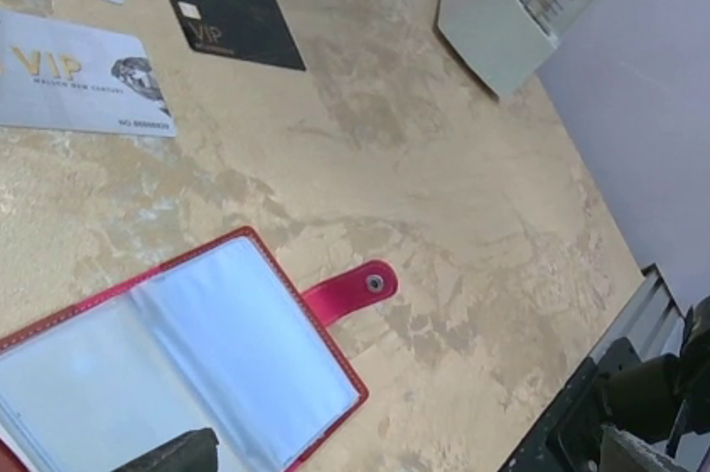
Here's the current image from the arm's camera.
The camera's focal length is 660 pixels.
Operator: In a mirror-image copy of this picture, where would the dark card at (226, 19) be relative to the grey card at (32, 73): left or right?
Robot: Left
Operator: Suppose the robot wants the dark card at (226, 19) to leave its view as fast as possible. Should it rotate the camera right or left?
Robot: Right
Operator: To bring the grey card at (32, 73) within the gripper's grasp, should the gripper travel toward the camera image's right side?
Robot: No
